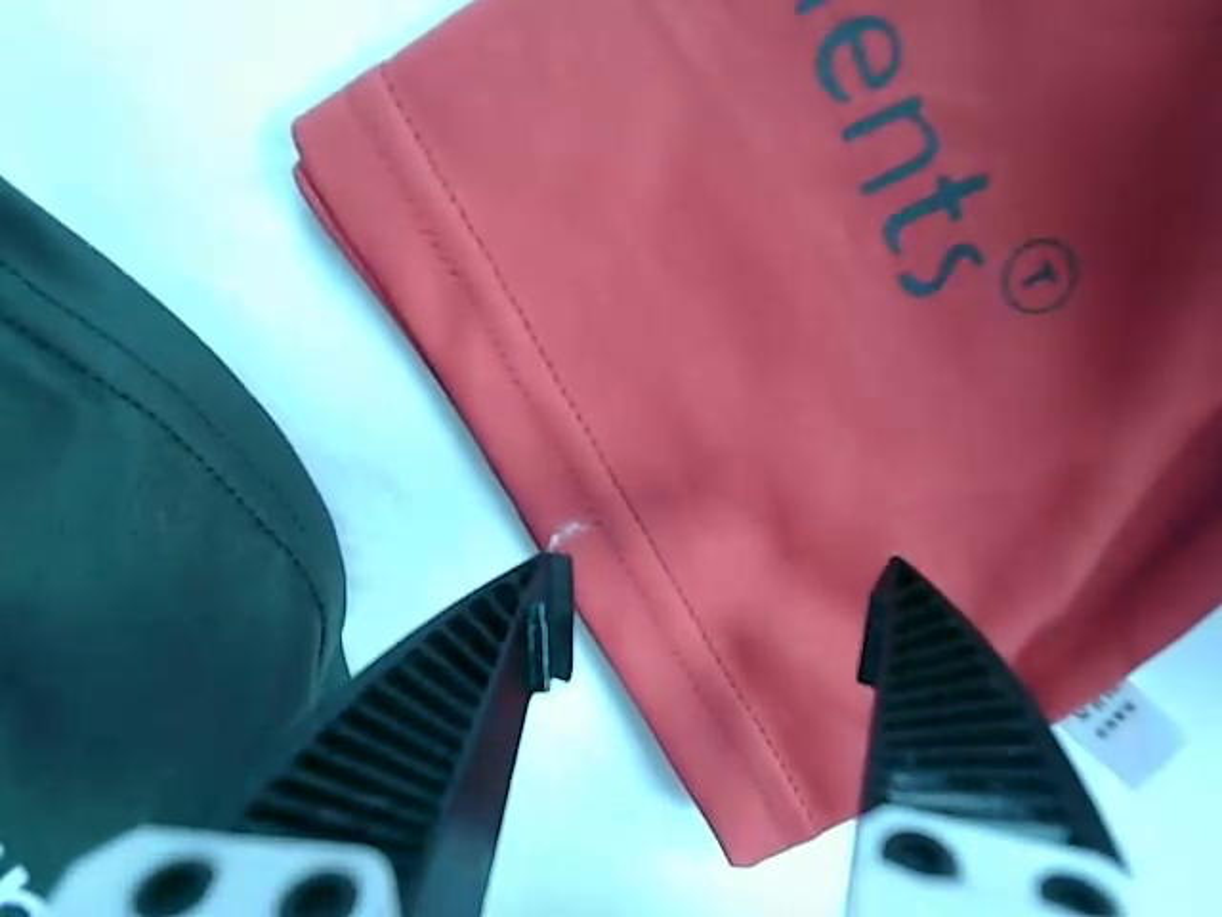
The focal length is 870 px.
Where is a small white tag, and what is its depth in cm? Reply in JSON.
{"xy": [1121, 726], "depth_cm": 16.2}
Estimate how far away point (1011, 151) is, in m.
0.133
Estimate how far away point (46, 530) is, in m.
0.124
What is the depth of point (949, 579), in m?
0.155
